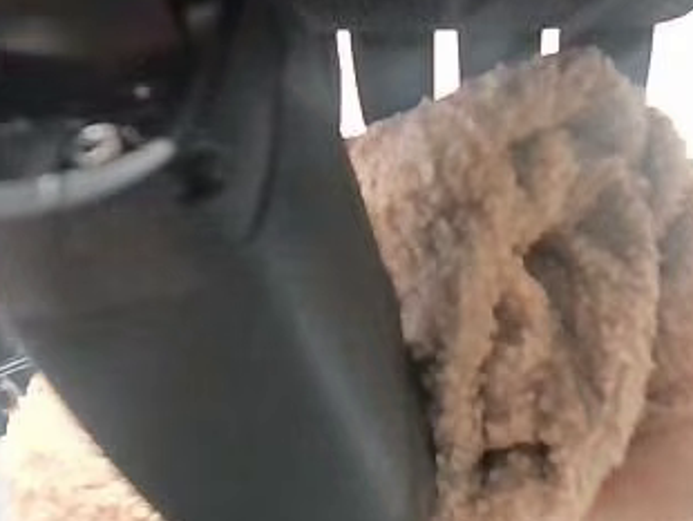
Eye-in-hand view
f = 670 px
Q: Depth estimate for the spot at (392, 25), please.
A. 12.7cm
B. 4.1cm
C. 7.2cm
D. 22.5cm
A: C. 7.2cm
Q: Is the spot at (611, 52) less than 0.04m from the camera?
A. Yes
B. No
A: B. No
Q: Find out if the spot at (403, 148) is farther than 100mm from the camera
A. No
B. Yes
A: A. No
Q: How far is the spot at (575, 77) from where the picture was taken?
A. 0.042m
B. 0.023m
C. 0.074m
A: C. 0.074m
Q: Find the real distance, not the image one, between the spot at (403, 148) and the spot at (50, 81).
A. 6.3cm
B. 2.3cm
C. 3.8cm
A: C. 3.8cm
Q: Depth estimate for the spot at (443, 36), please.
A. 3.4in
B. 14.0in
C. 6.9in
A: A. 3.4in
